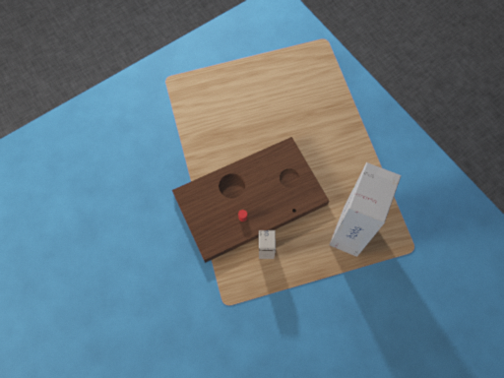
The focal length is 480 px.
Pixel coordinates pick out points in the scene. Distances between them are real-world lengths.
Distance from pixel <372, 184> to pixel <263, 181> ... 189 millimetres
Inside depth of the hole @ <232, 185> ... 11 millimetres
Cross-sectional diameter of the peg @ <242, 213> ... 11 millimetres
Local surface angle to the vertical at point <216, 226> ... 90°
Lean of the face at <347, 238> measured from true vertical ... 0°
